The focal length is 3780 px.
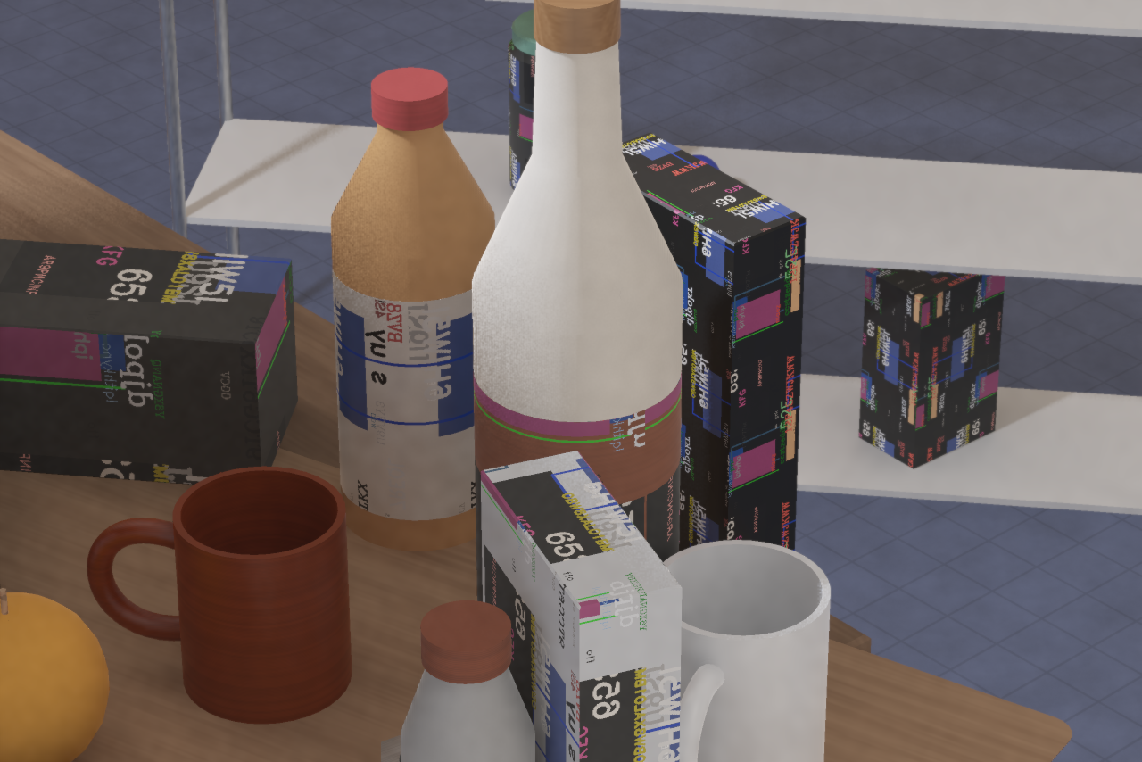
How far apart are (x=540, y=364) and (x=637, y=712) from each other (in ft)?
0.495

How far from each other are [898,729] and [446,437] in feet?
0.732

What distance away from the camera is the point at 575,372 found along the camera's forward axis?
4.384 feet

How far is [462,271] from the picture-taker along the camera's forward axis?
149.1cm

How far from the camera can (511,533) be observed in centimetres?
126.9

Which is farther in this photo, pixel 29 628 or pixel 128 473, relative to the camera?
pixel 128 473

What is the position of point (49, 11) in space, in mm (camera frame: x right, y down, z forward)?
(-543, -385, 3932)

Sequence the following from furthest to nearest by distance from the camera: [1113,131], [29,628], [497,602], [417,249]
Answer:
[1113,131] → [417,249] → [29,628] → [497,602]

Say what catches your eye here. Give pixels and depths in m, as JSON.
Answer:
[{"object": "bottle", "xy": [408, 323], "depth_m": 1.494}]

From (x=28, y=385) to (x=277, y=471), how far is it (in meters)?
0.167

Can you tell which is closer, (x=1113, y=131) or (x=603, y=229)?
(x=603, y=229)

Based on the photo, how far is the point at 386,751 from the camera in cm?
139.5

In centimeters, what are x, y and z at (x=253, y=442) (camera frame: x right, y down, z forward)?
(-13.2, 2.6, 157.7)

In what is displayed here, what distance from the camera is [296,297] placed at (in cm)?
340.5

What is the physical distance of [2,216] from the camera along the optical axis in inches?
70.95

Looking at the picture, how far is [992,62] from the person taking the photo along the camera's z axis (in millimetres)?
3821

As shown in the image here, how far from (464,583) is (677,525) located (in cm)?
15.1

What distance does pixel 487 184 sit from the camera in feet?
10.231
